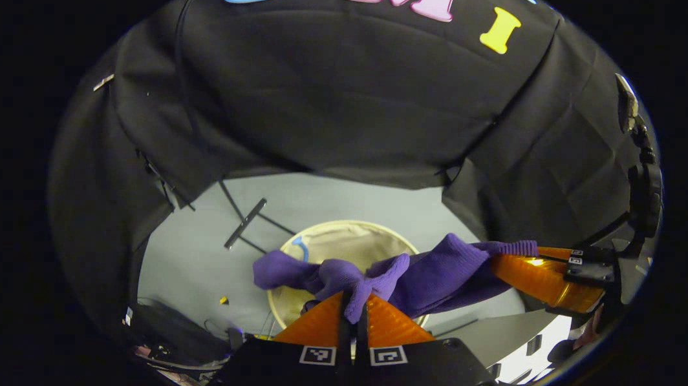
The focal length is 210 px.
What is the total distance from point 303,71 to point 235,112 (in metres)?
0.281

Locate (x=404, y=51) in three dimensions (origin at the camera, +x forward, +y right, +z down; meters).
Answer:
(0.463, 0.175, -0.488)

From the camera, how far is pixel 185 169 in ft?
2.394

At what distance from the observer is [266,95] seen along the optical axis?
0.563 m

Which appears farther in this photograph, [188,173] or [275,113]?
[188,173]

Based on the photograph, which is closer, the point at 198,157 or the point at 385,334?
the point at 385,334

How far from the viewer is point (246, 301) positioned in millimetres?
617

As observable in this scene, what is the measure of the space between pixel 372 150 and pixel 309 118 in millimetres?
301

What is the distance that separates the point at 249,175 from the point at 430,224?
0.972m

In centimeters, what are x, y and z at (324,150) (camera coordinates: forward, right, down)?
(79.8, -7.9, -19.3)

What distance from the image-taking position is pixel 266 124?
2.154ft

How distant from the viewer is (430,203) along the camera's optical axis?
1.124 m

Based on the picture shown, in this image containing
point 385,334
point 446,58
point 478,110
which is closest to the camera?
point 385,334

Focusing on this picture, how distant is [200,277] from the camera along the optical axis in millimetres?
618

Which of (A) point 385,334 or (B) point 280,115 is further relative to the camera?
(B) point 280,115

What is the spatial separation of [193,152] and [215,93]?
13.22 inches

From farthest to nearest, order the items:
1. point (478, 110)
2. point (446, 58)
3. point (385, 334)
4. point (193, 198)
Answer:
point (193, 198) > point (478, 110) > point (446, 58) > point (385, 334)

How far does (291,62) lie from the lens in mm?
471

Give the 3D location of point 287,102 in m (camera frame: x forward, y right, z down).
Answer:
(0.598, -0.187, -0.333)

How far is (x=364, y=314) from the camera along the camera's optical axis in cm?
10.3

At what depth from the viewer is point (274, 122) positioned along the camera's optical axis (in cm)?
65.9

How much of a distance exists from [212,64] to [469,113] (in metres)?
0.963

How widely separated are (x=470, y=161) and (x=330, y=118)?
0.759 metres
